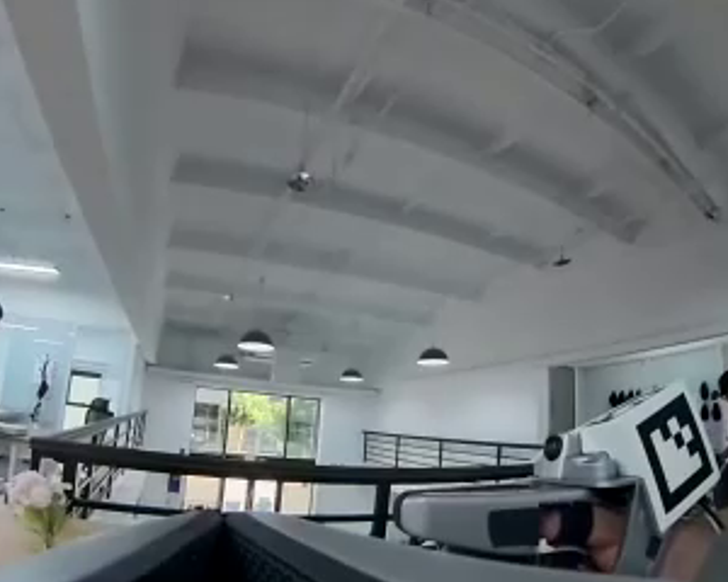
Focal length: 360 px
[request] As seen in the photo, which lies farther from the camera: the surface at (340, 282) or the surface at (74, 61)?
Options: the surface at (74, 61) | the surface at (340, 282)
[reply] the surface at (340, 282)
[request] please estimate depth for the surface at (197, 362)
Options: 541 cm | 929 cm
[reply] 541 cm
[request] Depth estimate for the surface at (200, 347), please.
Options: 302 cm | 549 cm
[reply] 549 cm
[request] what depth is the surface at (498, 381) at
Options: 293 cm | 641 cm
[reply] 641 cm
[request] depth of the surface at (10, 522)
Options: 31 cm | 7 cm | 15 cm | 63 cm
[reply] 63 cm
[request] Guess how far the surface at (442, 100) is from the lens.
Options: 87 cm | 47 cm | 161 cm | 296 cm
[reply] 296 cm
